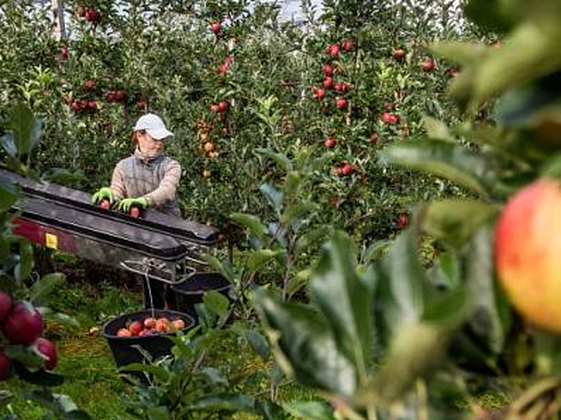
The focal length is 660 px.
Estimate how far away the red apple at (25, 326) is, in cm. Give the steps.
Endpoints: (35, 309), (11, 343)
Physical span: about 6.8 cm
Apparent span = sqrt((35 - 11)^2 + (343 - 309)^2) = 42 px
Distance = focal length * physical span / apparent span = 660 * 6.8 / 42 = 106.9 cm
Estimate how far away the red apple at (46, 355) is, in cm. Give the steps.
Endpoints: (38, 338), (54, 368)
Physical span: about 6.4 cm
Apparent span = sqrt((54 - 38)^2 + (368 - 338)^2) = 34 px
Distance = focal length * physical span / apparent span = 660 * 6.4 / 34 = 124.2 cm
